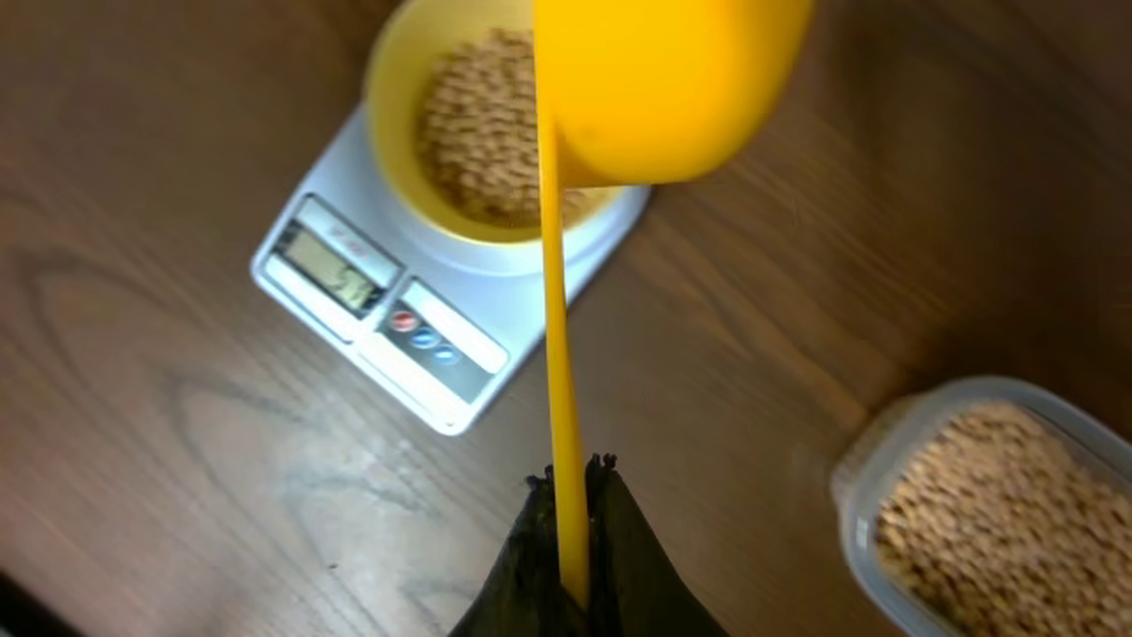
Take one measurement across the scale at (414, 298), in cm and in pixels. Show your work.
Real size: about 15.3 cm
Opposite edges: (296, 191), (521, 362)
Apparent size = sqrt((521 - 296)^2 + (362 - 191)^2) = 283 px
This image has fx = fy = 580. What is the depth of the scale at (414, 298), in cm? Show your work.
Depth = focal length * real size / apparent size = 580 * 15.3 / 283 = 31.4 cm
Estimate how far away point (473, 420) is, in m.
0.313
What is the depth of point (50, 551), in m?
0.349
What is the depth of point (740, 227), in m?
0.316
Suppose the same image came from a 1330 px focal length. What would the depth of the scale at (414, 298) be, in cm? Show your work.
Depth = focal length * real size / apparent size = 1330 * 15.3 / 283 = 71.9 cm
